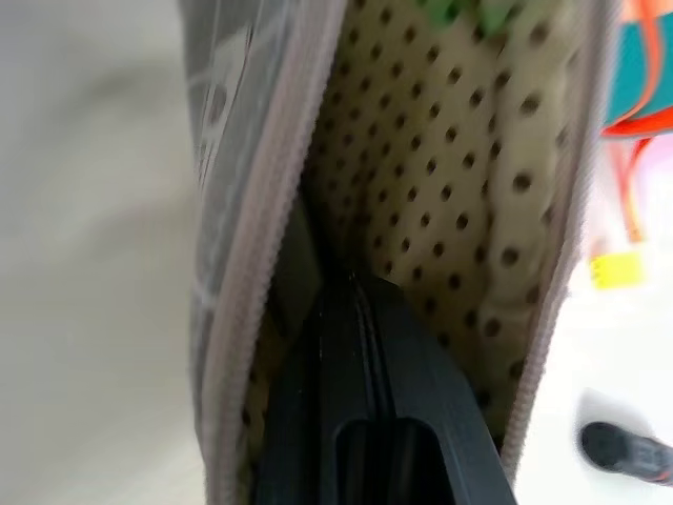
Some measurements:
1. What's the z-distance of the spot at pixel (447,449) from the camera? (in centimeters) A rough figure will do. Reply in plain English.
The spot at pixel (447,449) appears at a camera distance of 6 cm.
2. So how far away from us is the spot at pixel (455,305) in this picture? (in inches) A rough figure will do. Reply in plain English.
From the lens, the spot at pixel (455,305) is about 3 in away.
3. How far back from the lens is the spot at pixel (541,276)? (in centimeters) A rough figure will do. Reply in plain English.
The spot at pixel (541,276) is at a depth of 7 cm.
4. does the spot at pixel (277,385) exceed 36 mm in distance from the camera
Yes
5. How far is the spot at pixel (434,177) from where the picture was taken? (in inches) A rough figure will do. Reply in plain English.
The spot at pixel (434,177) sits 4 in from the camera.
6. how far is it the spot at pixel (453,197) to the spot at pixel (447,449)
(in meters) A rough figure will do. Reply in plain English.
The spot at pixel (447,449) lies at a distance from the spot at pixel (453,197) of about 0.05 m.
